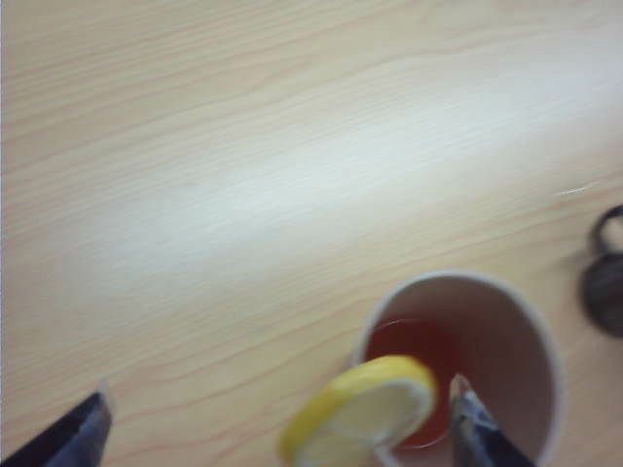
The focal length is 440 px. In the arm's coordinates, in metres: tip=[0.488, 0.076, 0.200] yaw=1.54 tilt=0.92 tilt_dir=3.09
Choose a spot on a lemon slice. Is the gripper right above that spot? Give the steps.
Lemon slice: pixel (360, 413)
Where the gripper would land: (282, 415)
Offset right in the picture ≈ 0.022 m
Offset up in the picture ≈ 0.001 m
Picture right, in the arm's axes = (cos(yaw), sin(yaw)) = (cos(1.54), sin(1.54)) = (0.031, 1.000)
Picture up, in the arm's axes = (-sin(yaw), cos(yaw)) = (-1.000, 0.031)
Move = offset right · picture right + offset up · picture up = 0.022 · (0.031, 1.000) + 0.001 · (-1.000, 0.031) = (0.000, 0.022) m
New position = tip + move = (0.488, 0.076) + (0.000, 0.022) = (0.488, 0.098) m
Distance to move = √(0.000² + 0.022²) = 0.022 m
Lined up (within 0.02 m)? 0.022 ≥ 0.02, so no
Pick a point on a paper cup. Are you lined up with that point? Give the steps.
Paper cup: pixel (530, 355)
Where the gripper would land: (282, 415)
Offset right in the picture ≈ 0.088 m
Offset up in the picture ≈ 0.024 m
Picture right, in the arm's axes = (cos(yaw), sin(yaw)) = (cos(1.54), sin(1.54)) = (0.031, 1.000)
Picture up, in the arm's axes = (-sin(yaw), cos(yaw)) = (-1.000, 0.031)
Move = offset right · picture right + offset up · picture up = 0.088 · (0.031, 1.000) + 0.024 · (-1.000, 0.031) = (-0.021, 0.089) m
New position = tip + move = (0.488, 0.076) + (-0.021, 0.089) = (0.467, 0.165) m
Distance to move = √((-0.021)² + 0.089²) = 0.091 m
Lined up (within 0.02 m)? 0.091 ≥ 0.02, so no
